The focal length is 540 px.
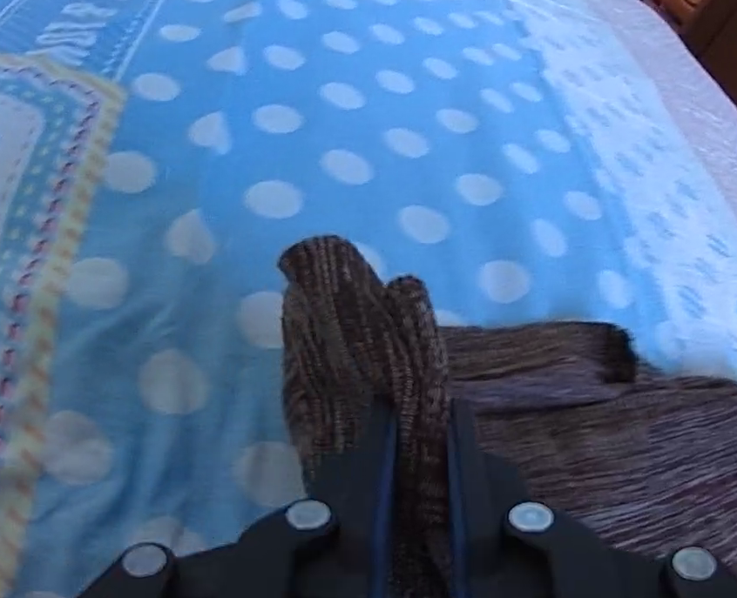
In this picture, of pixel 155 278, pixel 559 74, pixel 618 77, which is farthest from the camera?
pixel 618 77

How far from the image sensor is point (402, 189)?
0.320 metres

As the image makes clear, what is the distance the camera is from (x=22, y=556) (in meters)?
0.144

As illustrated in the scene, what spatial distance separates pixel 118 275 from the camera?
0.729ft

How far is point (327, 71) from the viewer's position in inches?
14.34

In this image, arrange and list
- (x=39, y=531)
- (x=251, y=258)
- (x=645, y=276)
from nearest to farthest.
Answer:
(x=39, y=531) → (x=251, y=258) → (x=645, y=276)

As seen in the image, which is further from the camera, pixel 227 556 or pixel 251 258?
pixel 251 258

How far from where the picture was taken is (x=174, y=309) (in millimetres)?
225

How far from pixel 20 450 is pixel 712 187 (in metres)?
0.638

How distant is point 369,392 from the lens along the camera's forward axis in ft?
0.385

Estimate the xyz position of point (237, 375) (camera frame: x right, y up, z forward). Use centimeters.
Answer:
(-5.6, -3.3, 22.2)

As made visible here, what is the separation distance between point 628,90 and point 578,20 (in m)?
0.183

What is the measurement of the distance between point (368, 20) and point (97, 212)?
1.022ft

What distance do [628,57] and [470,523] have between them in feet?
2.547

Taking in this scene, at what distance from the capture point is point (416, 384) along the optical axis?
0.376 ft

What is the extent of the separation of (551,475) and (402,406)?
0.138 meters

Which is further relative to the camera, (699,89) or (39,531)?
(699,89)

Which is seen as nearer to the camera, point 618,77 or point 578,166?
point 578,166

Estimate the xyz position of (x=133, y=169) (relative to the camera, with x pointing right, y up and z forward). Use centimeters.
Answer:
(-12.5, 6.6, 25.6)

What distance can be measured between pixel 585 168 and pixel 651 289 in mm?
119

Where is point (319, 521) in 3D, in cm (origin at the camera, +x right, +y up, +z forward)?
(-0.8, -3.4, 7.7)

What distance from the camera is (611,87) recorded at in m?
0.543

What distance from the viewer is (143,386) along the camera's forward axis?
202mm
